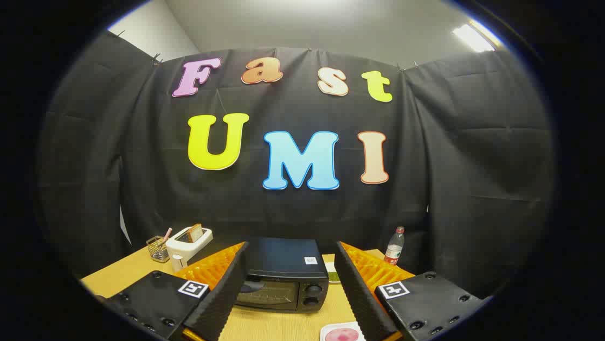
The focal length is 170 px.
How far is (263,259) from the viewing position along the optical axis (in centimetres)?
37.1

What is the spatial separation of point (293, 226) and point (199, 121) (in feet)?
2.45

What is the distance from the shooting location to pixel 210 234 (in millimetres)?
551

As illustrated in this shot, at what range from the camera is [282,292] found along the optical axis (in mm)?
292

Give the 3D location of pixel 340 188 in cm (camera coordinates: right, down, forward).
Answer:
(18.0, 9.8, 80.5)

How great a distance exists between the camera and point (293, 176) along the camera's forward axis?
2.555 feet

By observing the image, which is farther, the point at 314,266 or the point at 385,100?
the point at 385,100

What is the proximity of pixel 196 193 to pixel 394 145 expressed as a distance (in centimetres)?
105.1

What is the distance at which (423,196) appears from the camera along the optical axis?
2.548 ft

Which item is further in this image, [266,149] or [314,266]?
[266,149]

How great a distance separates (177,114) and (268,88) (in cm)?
52.3

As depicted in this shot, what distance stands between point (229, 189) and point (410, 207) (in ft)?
3.04

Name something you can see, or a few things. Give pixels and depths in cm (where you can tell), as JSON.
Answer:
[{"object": "black toaster oven", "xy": [283, 276], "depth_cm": 30.2}, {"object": "plastic bottle", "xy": [394, 245], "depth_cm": 51.0}, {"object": "white square plate", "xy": [343, 339]}, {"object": "wooden table", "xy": [266, 335]}, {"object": "wire pen holder", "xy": [158, 248]}, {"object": "white toaster", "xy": [187, 247], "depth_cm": 39.3}]

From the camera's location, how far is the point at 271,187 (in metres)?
0.76

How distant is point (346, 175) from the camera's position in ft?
2.67

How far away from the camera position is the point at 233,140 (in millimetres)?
751

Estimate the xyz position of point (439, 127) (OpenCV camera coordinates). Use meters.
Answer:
(0.752, -0.271, 0.696)
